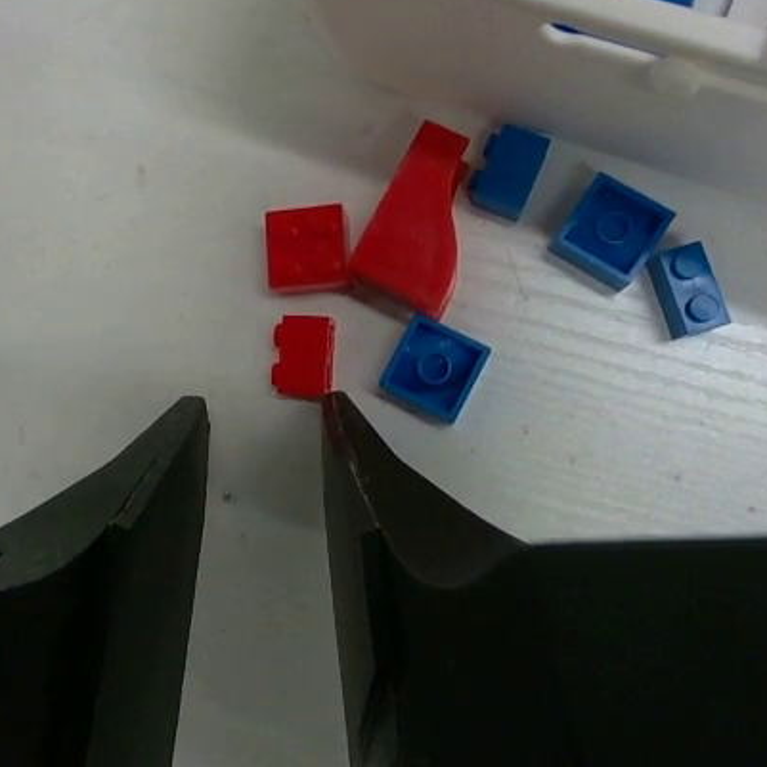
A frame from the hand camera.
Would pulling the blue brick located at (437, 364) toward the small red lego located at (301, 373) mean dragging it to the left in the image? -> Yes.
Would a block dropped immediately to the image-right of the blue brick located at (437, 364) crowd the space between the blue brick located at (437, 364) and the small red lego located at (301, 373)? -> No.
